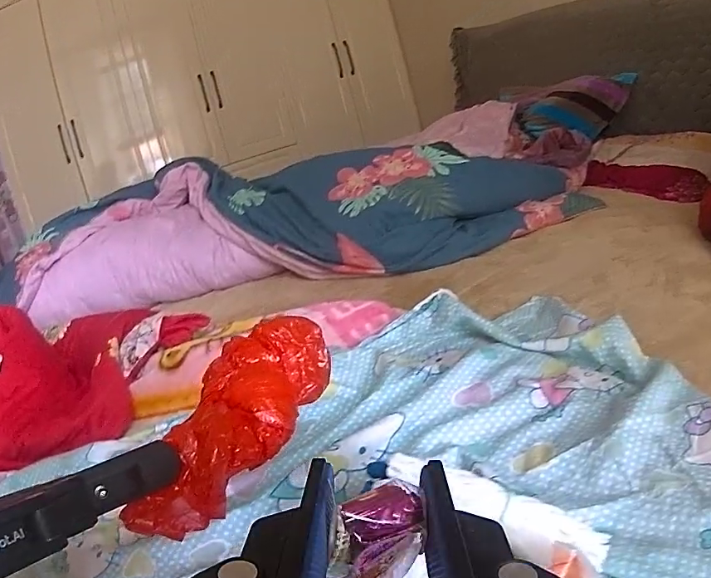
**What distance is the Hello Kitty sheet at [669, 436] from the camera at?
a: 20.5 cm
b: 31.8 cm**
b

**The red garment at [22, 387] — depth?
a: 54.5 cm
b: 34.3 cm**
a

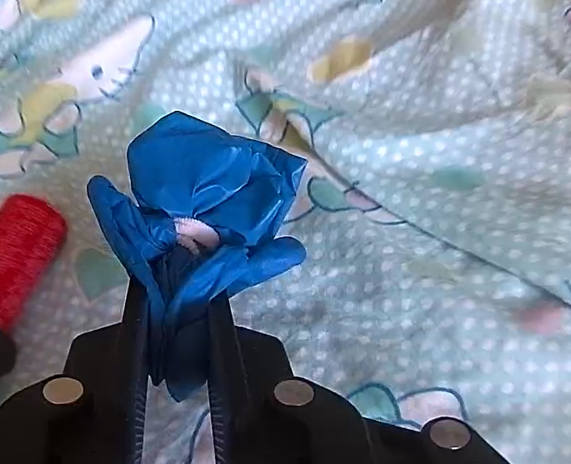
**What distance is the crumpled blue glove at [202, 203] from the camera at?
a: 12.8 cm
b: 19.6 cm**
a

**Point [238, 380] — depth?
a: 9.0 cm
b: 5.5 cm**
a

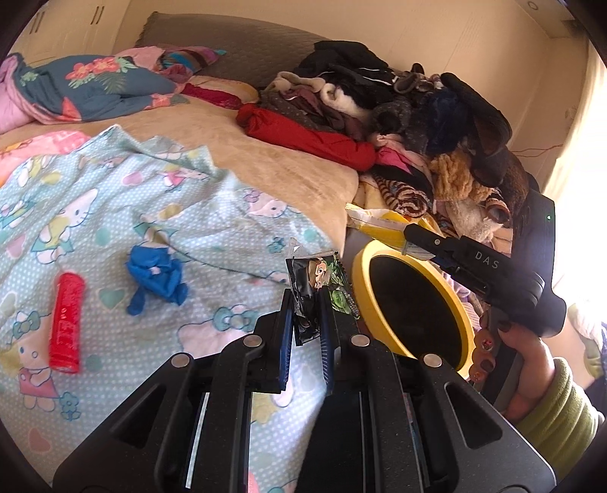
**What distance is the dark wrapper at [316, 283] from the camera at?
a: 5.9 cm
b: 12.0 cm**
b

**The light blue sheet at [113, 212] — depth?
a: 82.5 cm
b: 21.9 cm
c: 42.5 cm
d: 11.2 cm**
b

